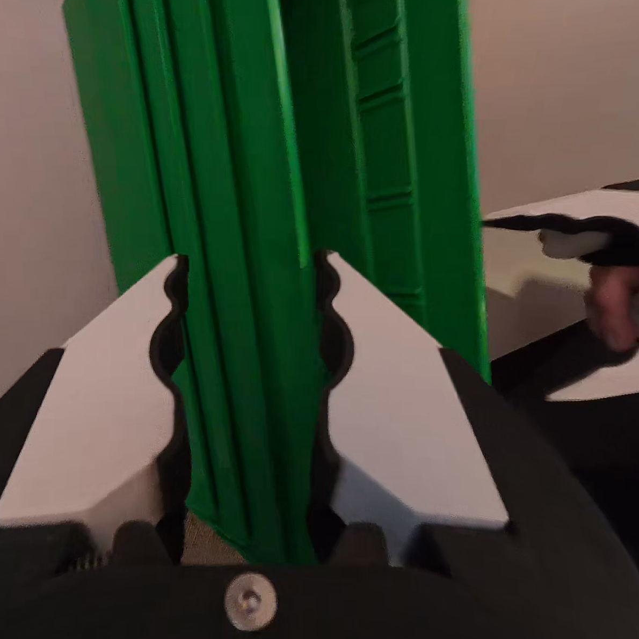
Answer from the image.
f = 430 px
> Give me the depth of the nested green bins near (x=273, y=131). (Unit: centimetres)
12.3 centimetres.
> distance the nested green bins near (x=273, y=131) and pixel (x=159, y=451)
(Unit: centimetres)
9.5 centimetres.
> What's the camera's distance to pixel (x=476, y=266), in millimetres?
193 millimetres.
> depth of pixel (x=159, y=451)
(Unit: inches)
2.7 inches.
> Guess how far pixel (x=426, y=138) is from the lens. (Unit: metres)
0.190 metres.
